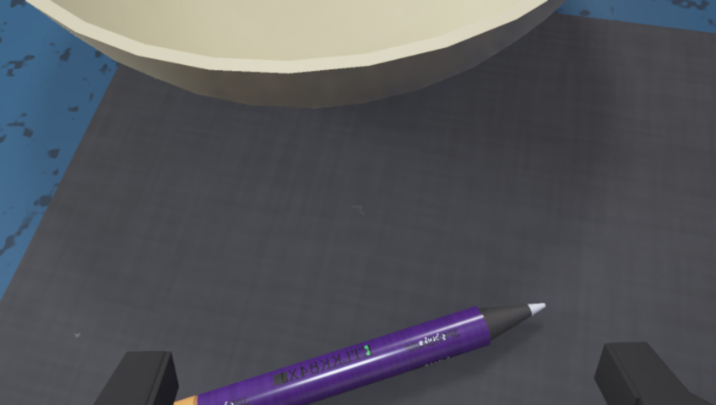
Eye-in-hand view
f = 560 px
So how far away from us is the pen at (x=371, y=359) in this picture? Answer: about 13.4 centimeters
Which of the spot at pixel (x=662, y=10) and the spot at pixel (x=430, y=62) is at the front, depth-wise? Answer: the spot at pixel (x=430, y=62)
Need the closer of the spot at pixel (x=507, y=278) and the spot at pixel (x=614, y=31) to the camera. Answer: the spot at pixel (x=507, y=278)
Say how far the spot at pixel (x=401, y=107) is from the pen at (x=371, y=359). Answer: about 8.1 centimeters
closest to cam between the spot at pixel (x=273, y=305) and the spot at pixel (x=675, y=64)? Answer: the spot at pixel (x=273, y=305)
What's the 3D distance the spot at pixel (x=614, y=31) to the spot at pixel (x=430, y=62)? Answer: about 10.4 centimeters
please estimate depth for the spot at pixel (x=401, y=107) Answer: about 17.7 centimeters
